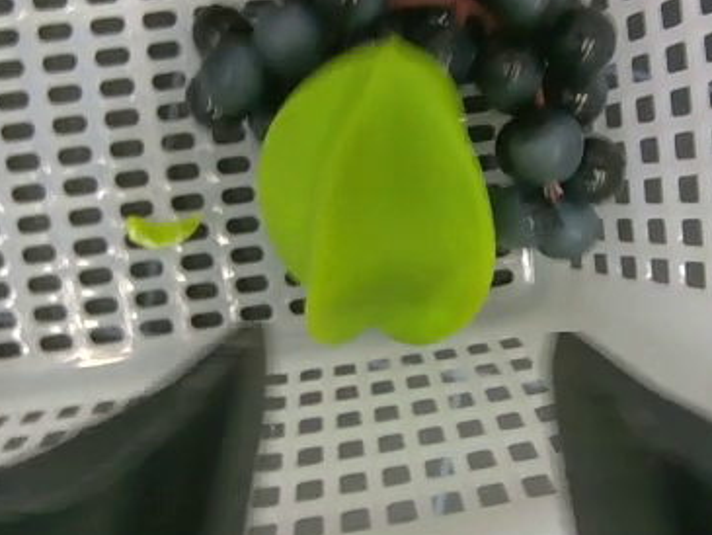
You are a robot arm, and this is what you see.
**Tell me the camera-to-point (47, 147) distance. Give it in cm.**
around 24.2 centimetres

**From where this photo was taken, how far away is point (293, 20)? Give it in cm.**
around 19.4 centimetres

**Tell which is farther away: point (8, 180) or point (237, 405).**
point (8, 180)

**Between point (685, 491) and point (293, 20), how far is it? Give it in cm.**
around 15.6 centimetres

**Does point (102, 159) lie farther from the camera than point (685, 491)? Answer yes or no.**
yes

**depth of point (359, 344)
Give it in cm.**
around 24.9 centimetres

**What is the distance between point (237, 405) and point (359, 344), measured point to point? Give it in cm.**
around 13.1 centimetres

